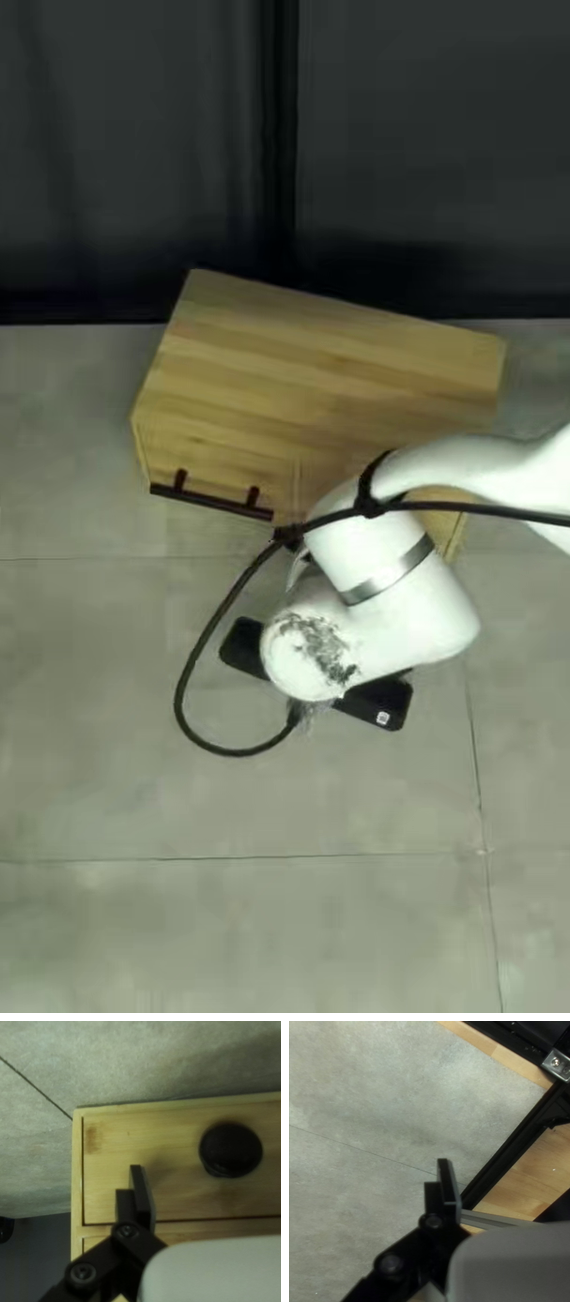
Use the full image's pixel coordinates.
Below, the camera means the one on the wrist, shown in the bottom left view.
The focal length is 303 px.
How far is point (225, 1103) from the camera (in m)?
0.19
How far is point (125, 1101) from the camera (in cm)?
19.7
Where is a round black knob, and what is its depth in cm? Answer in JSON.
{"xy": [230, 1149], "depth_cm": 16.9}
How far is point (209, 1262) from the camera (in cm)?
7.5
